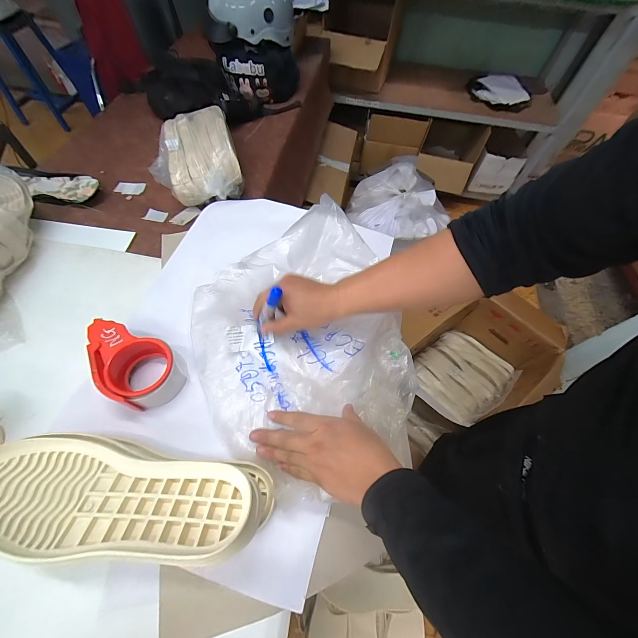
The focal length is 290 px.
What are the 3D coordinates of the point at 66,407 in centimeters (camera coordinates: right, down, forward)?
(-35.1, 12.3, 39.8)

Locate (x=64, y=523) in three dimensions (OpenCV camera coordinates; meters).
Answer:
(-0.242, 0.195, 0.272)

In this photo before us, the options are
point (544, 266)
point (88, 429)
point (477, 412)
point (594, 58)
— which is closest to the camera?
point (544, 266)

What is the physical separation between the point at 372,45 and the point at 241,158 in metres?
1.04

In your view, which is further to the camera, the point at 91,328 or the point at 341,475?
the point at 91,328

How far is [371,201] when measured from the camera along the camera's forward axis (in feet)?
3.79

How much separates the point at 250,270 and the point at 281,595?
393mm

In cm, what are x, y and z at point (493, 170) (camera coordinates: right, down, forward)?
(94.1, -79.8, 153.8)

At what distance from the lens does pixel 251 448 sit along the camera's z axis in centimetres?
37.4

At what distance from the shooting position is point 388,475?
0.931 ft

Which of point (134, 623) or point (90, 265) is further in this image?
point (90, 265)

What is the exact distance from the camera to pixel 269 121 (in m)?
0.82

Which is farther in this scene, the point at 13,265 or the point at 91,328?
the point at 13,265

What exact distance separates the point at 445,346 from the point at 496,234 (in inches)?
37.46

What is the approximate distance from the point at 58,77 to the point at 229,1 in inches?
67.89

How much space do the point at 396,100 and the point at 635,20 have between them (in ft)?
2.84

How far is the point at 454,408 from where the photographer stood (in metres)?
1.04

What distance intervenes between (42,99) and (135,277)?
6.443 ft

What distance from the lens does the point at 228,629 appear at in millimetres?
298

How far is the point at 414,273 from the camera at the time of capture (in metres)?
0.34

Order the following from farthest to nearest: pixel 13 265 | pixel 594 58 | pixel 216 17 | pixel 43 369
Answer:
1. pixel 594 58
2. pixel 216 17
3. pixel 13 265
4. pixel 43 369

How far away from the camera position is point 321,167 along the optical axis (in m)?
1.17

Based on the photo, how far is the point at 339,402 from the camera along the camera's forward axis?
419 mm
